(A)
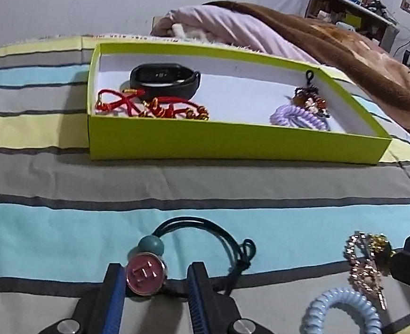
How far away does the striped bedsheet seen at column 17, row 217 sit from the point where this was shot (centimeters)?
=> 13.4 centimeters
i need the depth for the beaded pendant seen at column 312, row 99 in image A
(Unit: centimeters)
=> 29.5 centimeters
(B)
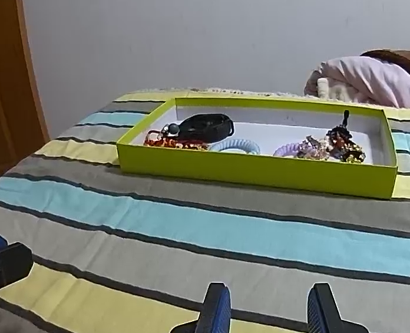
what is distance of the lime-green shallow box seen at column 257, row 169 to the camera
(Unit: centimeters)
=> 32.6 centimeters
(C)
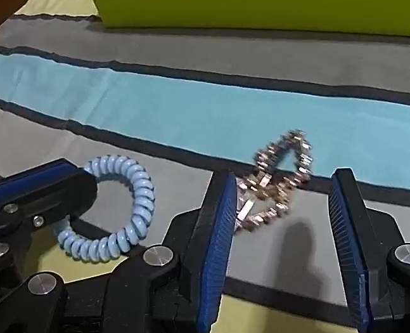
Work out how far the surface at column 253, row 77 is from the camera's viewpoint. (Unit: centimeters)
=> 20.3 centimeters
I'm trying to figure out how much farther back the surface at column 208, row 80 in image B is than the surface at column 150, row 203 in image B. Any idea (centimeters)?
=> 111.3 centimeters
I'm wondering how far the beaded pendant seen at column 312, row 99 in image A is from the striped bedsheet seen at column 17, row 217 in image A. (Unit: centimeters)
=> 29.1 centimeters
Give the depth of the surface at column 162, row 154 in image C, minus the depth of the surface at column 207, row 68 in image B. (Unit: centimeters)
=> -122.7 centimeters
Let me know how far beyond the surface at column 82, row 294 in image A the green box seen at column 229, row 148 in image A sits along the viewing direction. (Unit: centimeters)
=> 8.7 centimeters
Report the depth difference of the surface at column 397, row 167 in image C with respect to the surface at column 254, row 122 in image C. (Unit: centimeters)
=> -3.8 centimeters
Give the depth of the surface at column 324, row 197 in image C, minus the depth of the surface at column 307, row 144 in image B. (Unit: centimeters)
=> -21.2 centimeters
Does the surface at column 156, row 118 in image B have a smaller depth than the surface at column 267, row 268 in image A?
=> nope
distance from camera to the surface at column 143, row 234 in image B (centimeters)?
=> 29.3 centimeters
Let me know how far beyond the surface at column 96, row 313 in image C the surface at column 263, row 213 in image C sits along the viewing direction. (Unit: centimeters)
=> 7.9 centimeters
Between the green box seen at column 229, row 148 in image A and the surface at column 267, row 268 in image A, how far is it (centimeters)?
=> 8.7 centimeters
